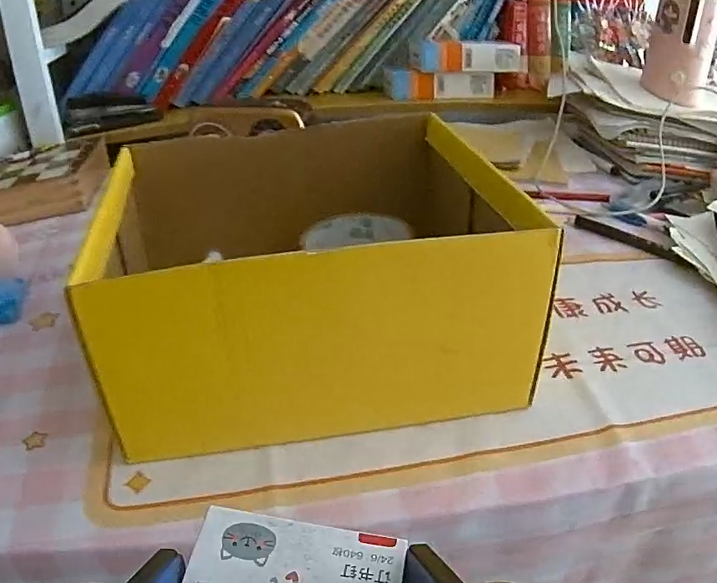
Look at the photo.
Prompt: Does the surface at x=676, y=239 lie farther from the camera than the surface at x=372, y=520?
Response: yes

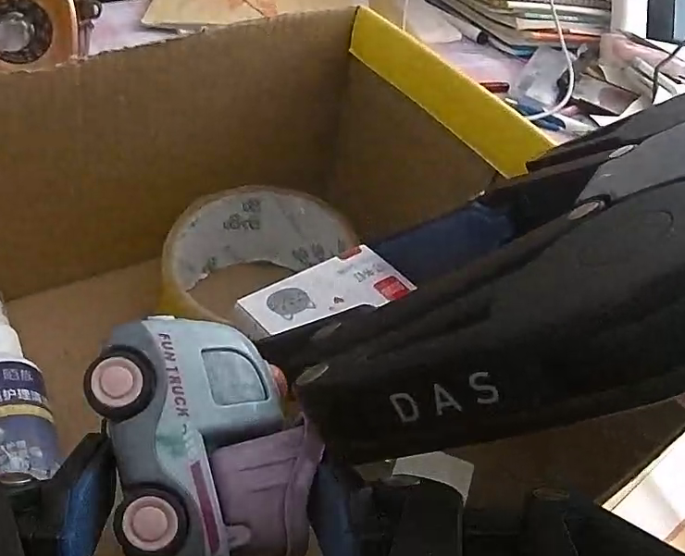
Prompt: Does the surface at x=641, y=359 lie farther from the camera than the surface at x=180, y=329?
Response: no

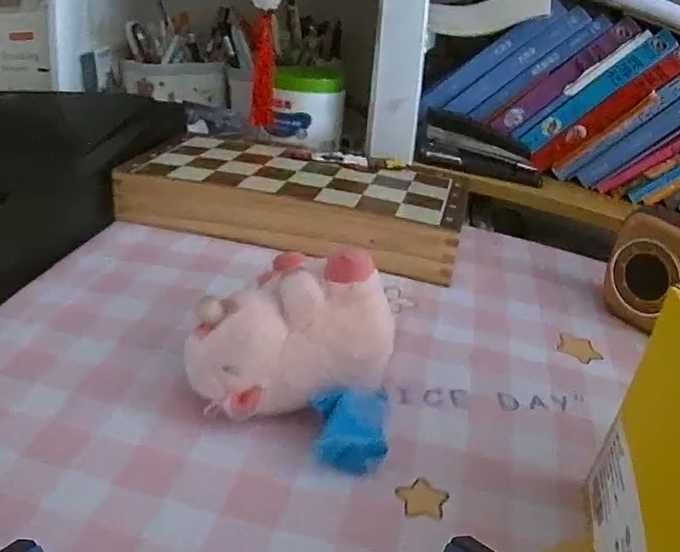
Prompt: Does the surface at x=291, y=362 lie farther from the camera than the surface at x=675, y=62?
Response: no

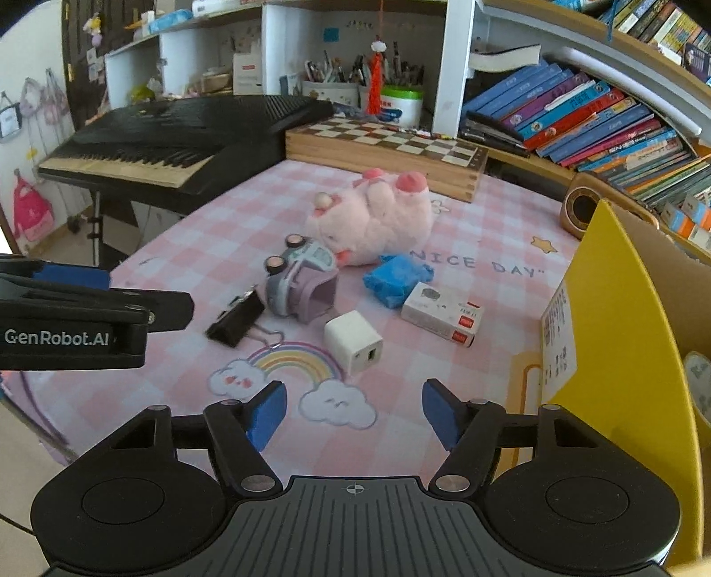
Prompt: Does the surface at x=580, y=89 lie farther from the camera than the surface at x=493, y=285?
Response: yes

